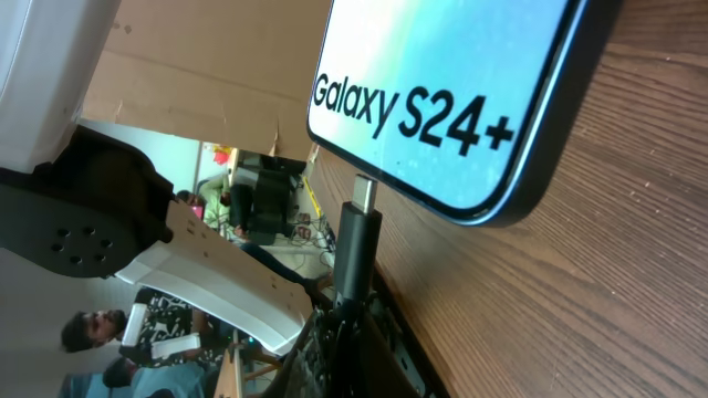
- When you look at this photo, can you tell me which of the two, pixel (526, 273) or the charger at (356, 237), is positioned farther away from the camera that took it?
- pixel (526, 273)
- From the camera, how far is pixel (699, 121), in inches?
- approximately 8.9 in
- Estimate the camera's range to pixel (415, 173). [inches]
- approximately 2.4 in
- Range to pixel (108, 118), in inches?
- approximately 27.5 in
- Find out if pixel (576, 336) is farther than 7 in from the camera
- yes
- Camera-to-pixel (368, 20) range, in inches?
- approximately 3.1 in
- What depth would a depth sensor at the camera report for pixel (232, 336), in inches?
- approximately 58.9 in
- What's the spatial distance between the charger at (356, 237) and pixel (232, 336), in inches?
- approximately 63.1 in
